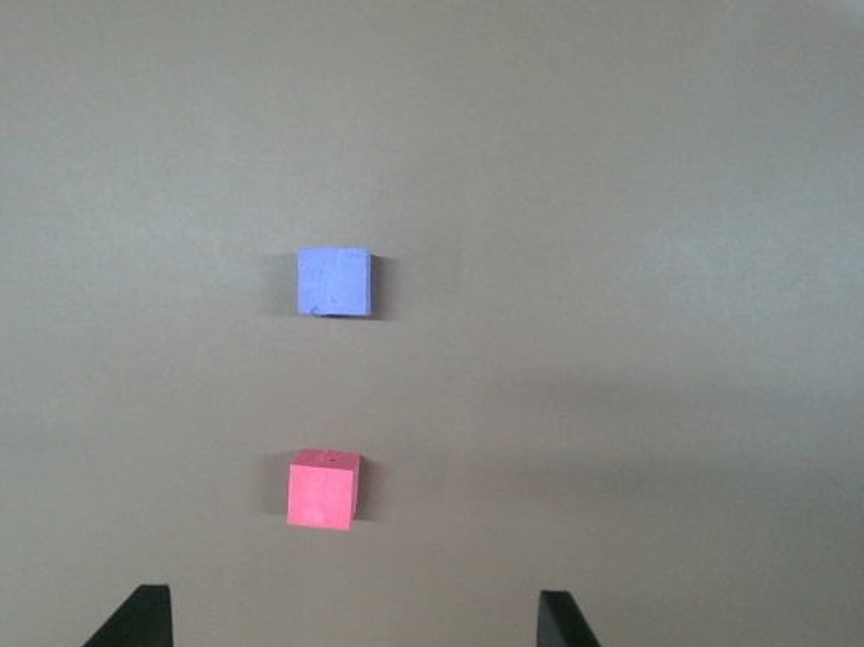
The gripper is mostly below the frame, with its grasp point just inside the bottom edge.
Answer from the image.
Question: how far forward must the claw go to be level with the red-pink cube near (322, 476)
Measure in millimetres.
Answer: 414 millimetres

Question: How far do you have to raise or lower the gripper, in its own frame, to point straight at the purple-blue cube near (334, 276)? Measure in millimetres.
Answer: up 130 millimetres

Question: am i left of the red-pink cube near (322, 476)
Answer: no

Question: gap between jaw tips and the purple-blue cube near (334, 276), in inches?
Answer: 16.7 inches

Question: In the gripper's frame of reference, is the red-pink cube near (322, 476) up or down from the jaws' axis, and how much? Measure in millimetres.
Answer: down 54 millimetres

